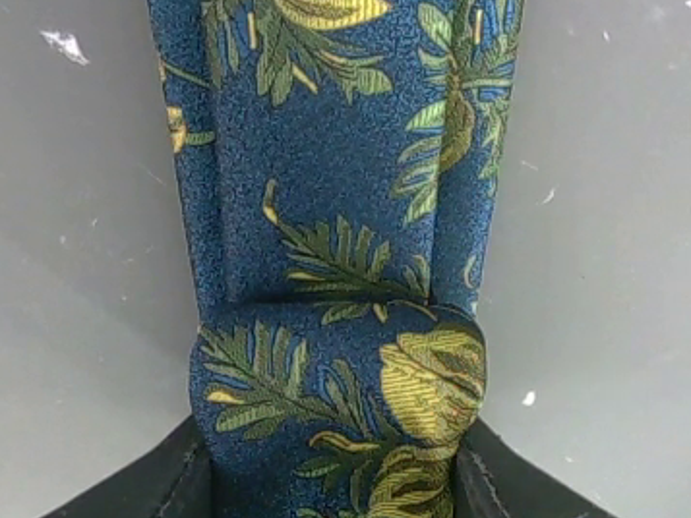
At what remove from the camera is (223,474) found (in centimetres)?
10.9

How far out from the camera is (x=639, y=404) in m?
0.155

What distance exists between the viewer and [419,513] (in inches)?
4.56

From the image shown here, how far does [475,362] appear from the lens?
0.113m

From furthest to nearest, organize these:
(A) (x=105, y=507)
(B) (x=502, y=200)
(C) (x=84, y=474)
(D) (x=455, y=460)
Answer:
(C) (x=84, y=474) > (B) (x=502, y=200) > (D) (x=455, y=460) > (A) (x=105, y=507)

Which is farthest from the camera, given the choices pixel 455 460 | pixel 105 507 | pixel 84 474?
pixel 84 474

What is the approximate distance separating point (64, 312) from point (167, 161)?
0.036m

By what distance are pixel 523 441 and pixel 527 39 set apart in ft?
0.277

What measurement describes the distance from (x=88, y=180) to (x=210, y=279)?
2.5cm

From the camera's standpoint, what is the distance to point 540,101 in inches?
4.72

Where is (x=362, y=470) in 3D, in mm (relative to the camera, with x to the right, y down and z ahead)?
(3, 33, 114)

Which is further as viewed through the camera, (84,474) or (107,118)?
(84,474)

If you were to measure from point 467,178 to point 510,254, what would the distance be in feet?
0.085

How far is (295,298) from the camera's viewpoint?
119 mm

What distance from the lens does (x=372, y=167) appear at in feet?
0.356

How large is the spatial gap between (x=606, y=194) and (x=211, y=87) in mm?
68

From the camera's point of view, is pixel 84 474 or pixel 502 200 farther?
pixel 84 474

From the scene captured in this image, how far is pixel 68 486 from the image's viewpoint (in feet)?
0.520

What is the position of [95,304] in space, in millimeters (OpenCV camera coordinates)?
(-45, 8, 135)

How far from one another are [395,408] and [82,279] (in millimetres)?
61

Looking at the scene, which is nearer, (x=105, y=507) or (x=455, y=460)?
(x=105, y=507)

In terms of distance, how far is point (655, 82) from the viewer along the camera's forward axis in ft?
0.391

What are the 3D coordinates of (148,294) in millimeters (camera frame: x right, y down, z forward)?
(-35, 6, 134)
